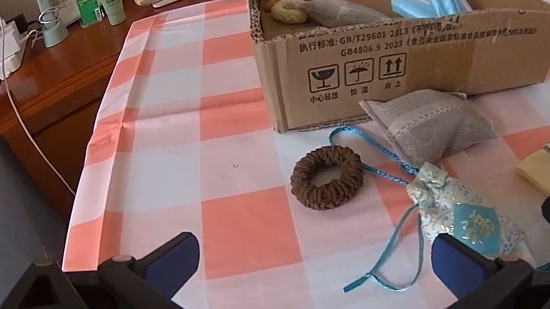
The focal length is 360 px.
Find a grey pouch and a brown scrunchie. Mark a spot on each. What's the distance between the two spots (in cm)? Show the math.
Grey pouch: pixel (428, 126), depth ≈ 22.6 cm
Brown scrunchie: pixel (334, 193), depth ≈ 20.9 cm
Offset across the image ≈ 7.5 cm
Depth offset = 22.6 − 20.9 = 1.7 cm
Total distance = √(offset across the image² + depth offset²) = √(7.5² + 1.7²) = 7.7 cm
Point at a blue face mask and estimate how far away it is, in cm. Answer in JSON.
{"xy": [446, 2], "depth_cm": 29.5}
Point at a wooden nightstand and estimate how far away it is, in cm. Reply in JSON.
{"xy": [57, 89], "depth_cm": 45.2}
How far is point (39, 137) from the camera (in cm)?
46.9
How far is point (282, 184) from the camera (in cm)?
23.2
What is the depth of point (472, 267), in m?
0.102
